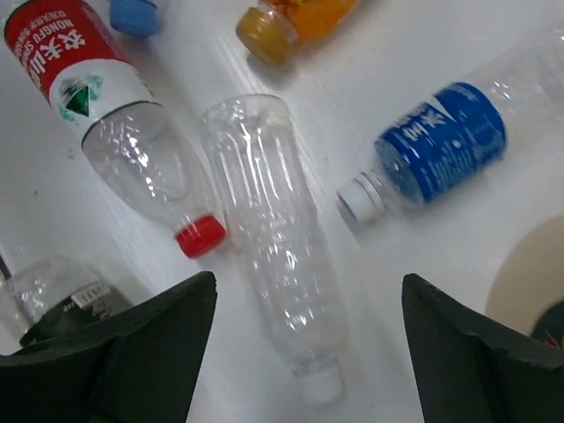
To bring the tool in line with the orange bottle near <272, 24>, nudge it left.
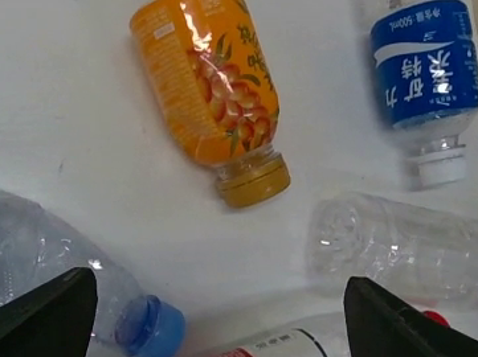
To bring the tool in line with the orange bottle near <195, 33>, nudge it left.
